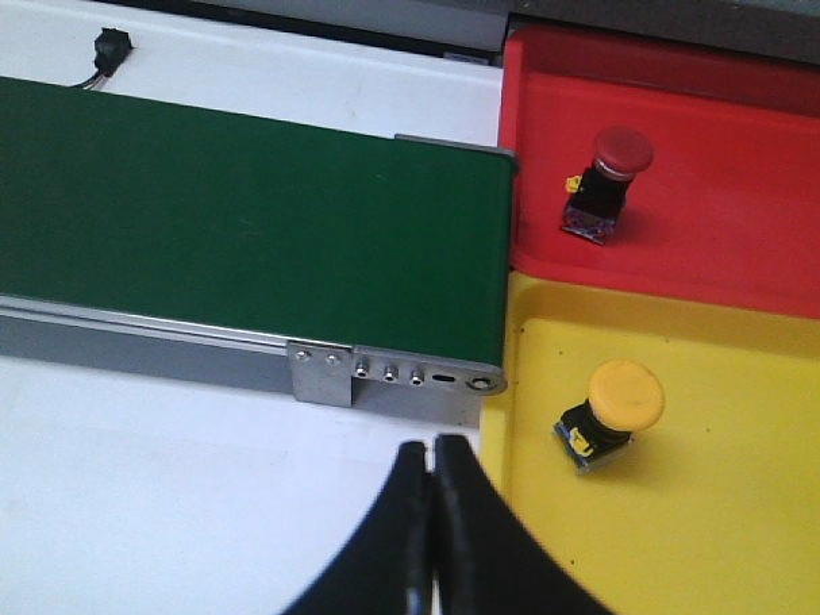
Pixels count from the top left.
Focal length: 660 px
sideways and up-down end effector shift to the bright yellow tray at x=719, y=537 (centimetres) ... right 15.6 / down 17.6
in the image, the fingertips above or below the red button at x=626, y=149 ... below
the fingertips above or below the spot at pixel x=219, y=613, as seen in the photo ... above
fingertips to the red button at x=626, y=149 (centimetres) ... 34.5
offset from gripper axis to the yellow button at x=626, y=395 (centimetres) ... right 9.3 / down 8.4
